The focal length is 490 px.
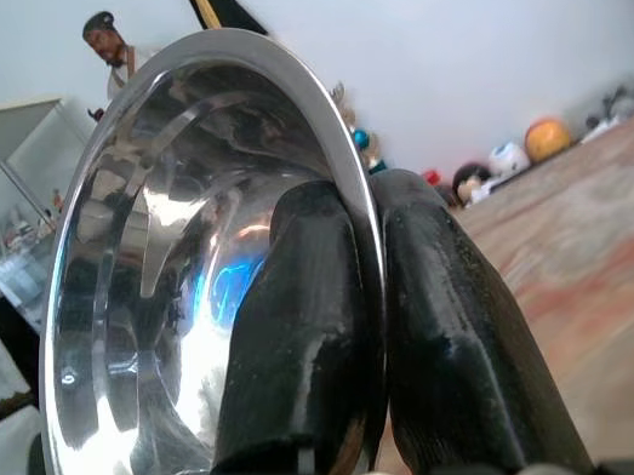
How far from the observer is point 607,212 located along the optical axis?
47.9 cm

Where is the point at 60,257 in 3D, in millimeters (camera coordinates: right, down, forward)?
(-82, 6, 160)

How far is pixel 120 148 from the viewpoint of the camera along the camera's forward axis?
0.152 metres

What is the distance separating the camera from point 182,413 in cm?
16.0

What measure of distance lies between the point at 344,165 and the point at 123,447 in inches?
4.90

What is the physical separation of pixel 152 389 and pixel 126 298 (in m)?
0.031

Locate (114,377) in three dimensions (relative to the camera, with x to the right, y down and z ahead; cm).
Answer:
(-6.6, 4.6, 16.4)

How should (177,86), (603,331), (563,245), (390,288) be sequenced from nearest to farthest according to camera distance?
1. (390,288)
2. (177,86)
3. (603,331)
4. (563,245)

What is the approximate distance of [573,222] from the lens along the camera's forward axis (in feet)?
1.685

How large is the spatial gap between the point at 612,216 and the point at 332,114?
1.579 ft

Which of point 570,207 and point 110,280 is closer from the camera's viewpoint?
point 110,280

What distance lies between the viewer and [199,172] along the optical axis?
154 millimetres

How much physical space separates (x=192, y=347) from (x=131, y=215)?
0.048 meters

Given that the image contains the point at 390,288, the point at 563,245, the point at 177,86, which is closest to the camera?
the point at 390,288

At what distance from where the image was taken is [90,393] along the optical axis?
162 millimetres

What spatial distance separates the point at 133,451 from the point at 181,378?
2.4 centimetres

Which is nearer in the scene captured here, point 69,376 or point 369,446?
point 369,446

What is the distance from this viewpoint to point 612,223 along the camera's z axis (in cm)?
45.7

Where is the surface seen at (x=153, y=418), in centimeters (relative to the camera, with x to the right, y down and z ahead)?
(-5.2, 5.7, 15.9)

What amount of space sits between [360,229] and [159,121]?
9.5cm

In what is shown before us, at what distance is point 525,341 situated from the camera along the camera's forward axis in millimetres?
65

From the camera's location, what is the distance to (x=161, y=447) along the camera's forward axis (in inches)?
6.11
